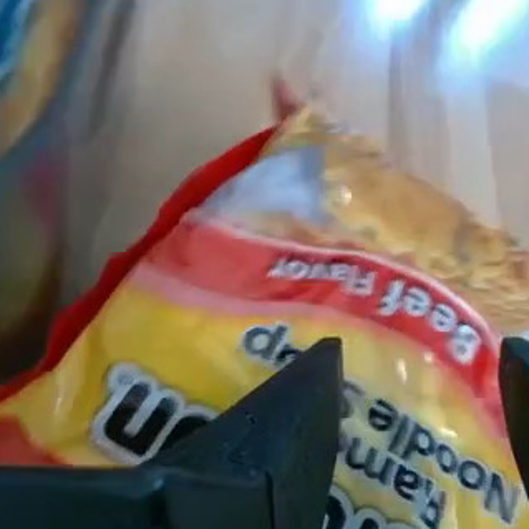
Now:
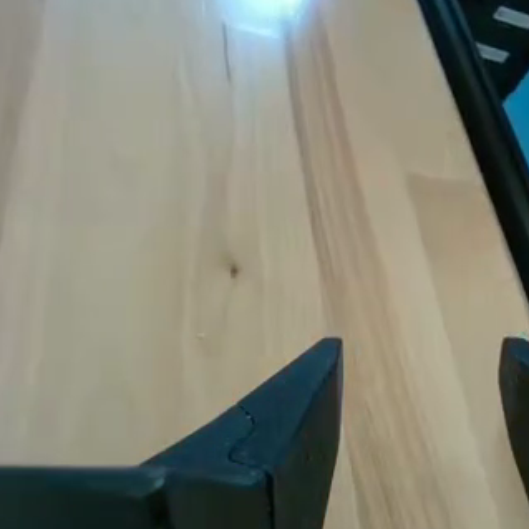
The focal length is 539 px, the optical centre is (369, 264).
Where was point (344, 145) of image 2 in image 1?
[432, 41]
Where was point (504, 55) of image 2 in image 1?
out of view
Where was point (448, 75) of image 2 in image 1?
out of view
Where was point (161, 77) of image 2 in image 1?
out of view
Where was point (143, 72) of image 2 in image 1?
out of view
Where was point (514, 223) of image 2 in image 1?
out of view
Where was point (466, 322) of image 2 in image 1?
[519, 198]
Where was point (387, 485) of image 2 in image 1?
hidden
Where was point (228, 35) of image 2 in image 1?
out of view
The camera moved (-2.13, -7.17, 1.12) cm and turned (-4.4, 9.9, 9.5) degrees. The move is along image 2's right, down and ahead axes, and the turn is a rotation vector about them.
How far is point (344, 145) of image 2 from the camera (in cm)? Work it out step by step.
In image 1: (432, 41)
Lens distortion: small
Without the rotation = (432, 41) rotated by (4.4, -9.9, -9.5) degrees = (297, -9)
Disparity in y = -9 - 145 = -154 px
Pixels from centre = -9 - 264 = -273 px
Depth = (focal length × move down - pixels from centre × move ahead) / disparity = (539 × (-7.17) - (-273) × 1.12) / (-154) = (-3864.63 - (-305.76)) / (-154) = -3558.87 / (-154) = 23.1 cm
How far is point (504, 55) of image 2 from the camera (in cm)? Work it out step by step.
In image 1: out of view, so can't triangulate
Depth ≈ 55.7 cm
